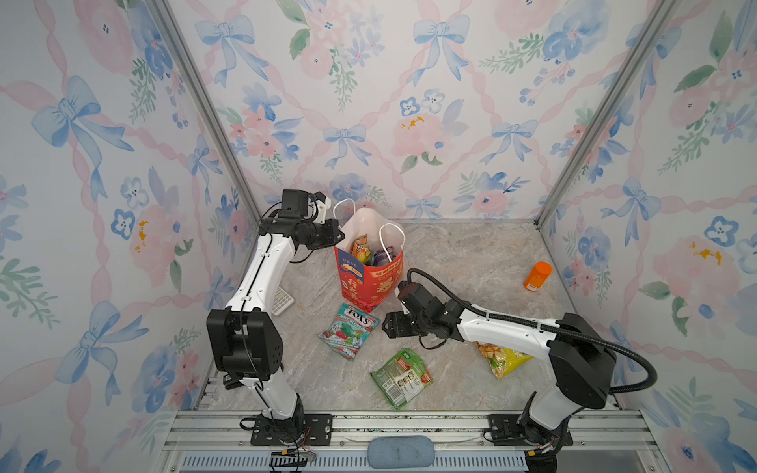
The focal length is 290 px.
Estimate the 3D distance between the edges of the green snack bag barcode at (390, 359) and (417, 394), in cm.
11.6
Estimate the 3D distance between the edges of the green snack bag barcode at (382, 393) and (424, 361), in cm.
14.6
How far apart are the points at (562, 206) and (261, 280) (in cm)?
112.6
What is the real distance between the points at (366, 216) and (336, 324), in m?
0.345
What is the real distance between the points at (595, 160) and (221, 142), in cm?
121.8
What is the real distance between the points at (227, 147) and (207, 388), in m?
0.749
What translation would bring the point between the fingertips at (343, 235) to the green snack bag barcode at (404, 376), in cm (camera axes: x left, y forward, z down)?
-17.5, -2.9, 39.9
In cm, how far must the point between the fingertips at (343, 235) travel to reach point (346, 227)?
2.7
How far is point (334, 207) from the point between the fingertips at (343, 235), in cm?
9.6
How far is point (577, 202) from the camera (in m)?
1.052
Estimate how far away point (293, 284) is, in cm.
104.3
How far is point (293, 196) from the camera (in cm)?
66.2
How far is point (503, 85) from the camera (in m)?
0.865
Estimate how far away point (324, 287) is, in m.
1.029
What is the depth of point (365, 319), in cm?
93.2
